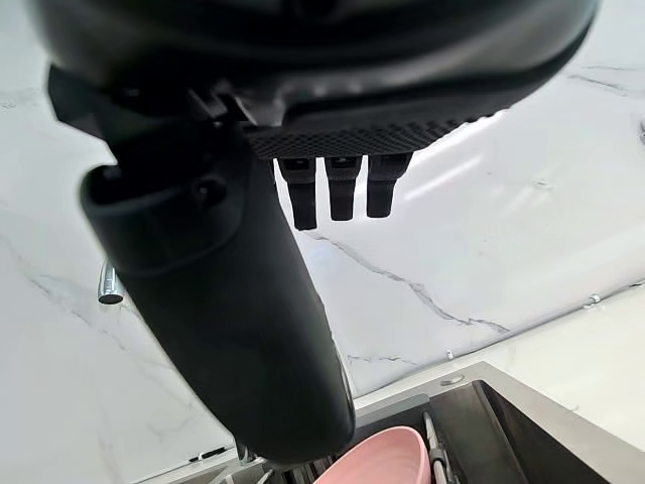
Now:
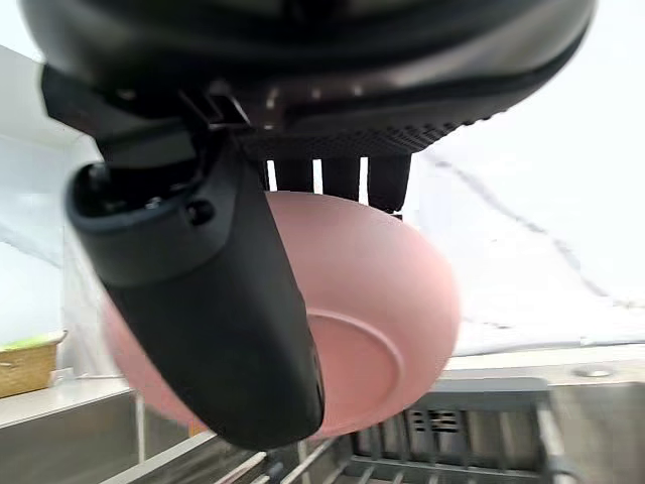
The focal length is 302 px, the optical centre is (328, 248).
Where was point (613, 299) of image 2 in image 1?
[457, 320]
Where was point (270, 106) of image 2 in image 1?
on the gripper
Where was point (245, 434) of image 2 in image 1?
on the gripper
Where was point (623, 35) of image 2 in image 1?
hidden
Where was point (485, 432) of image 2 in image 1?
hidden
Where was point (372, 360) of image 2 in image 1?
hidden
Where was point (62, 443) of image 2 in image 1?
out of view
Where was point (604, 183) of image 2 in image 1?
[432, 237]
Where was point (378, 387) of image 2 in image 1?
hidden
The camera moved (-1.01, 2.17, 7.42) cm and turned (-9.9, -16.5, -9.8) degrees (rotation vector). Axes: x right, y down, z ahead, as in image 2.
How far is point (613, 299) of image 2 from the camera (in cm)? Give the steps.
In image 1: (457, 320)
Lens distortion: small
Corrected for the turn = (457, 320) rotated by (9.9, 16.5, 9.8) degrees = (557, 306)
Disparity in x = 557 - 613 = -56 px
Pixels from centre = 557 - 328 = 229 px
Depth = (focal length * move right - pixels from centre * move ahead) / disparity = (302 * (-1.01) - 229 * 7.42) / (-56) = (-305.02 - 1699.18) / (-56) = -2004.2 / (-56) = 35.8 cm
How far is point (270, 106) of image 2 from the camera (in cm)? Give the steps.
In image 1: it moves with the camera, so can't triangulate
Estimated depth: about 4.9 cm
